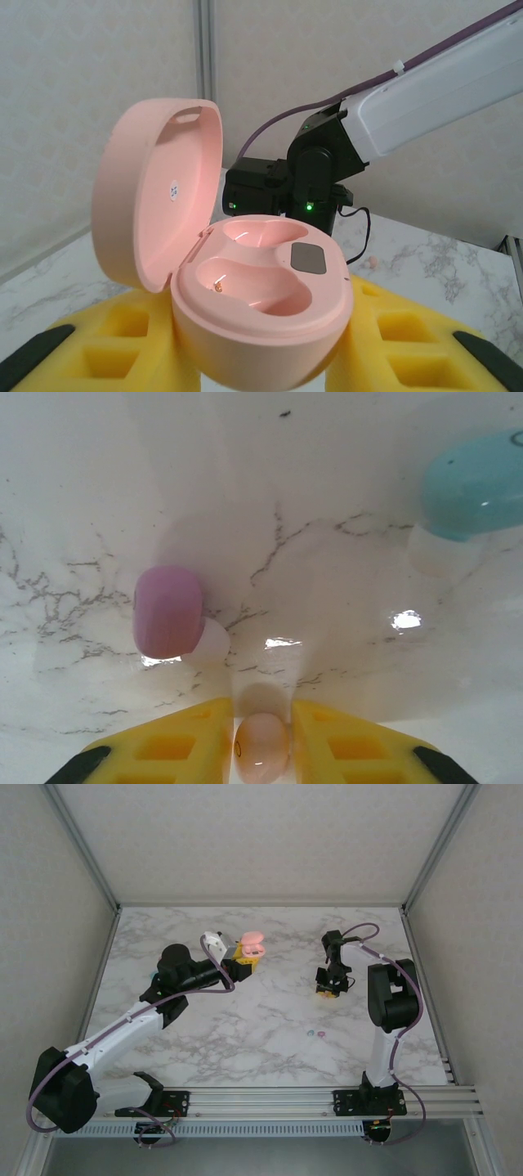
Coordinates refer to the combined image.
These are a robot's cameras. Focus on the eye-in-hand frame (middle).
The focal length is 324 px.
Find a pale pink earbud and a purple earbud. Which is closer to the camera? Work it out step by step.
Pale pink earbud: pixel (262, 751), depth ~ 8.6 cm
Purple earbud: pixel (168, 608), depth ~ 6.5 cm
Comparison: 6.5 < 8.6
Closer to the camera: purple earbud
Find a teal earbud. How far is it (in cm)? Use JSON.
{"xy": [478, 482], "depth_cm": 4.8}
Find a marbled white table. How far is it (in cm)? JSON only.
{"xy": [327, 457], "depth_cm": 6.0}
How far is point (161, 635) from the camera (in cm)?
6.6
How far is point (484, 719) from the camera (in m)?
0.086
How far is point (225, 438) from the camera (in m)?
0.060
